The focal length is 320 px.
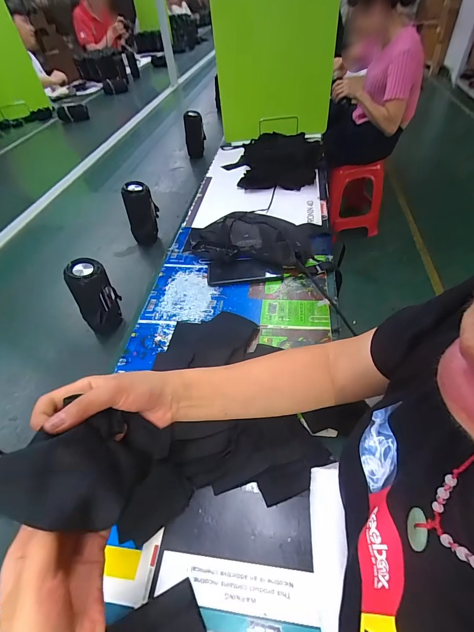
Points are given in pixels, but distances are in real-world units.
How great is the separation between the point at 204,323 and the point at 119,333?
0.574ft

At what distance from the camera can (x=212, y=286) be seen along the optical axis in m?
0.671

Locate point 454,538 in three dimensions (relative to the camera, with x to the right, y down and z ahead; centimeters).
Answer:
(10.9, 11.1, 15.8)

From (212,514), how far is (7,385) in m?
0.431

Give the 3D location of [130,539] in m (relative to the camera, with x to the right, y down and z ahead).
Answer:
(-0.126, 0.265, 0.374)

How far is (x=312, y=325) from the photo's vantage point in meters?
0.575

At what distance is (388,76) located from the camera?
1.195m

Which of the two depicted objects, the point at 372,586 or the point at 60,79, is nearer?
the point at 372,586

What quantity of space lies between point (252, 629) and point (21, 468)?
0.279m

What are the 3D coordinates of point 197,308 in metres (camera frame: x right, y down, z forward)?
(-0.079, -0.015, 0.632)

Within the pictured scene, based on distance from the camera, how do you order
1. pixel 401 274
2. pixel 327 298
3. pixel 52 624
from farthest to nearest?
pixel 401 274 > pixel 327 298 > pixel 52 624

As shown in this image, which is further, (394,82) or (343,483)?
(394,82)

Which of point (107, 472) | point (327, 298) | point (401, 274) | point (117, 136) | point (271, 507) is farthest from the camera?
point (401, 274)

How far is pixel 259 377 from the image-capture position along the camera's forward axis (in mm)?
370

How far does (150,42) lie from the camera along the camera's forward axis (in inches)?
87.22

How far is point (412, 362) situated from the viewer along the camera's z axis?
10.40 inches

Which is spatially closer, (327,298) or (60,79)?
(327,298)

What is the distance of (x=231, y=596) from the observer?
33.3cm

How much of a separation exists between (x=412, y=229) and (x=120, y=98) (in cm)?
179.9

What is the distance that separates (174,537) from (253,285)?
44.9 cm

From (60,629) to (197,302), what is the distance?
0.497 m

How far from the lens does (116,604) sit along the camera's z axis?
33.8 cm

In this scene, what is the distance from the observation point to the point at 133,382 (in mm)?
310
